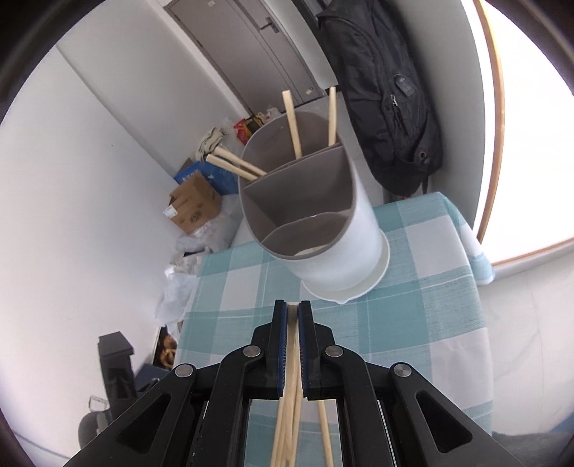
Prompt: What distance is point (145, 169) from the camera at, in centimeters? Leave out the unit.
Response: 101.6

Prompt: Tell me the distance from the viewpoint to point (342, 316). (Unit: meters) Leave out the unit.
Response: 0.239

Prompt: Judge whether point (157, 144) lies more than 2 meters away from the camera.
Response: nope

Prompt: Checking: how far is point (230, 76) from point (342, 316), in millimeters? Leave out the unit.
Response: 2534

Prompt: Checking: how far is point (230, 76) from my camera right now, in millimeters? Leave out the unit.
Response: 1751

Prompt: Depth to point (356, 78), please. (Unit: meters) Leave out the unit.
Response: 0.256

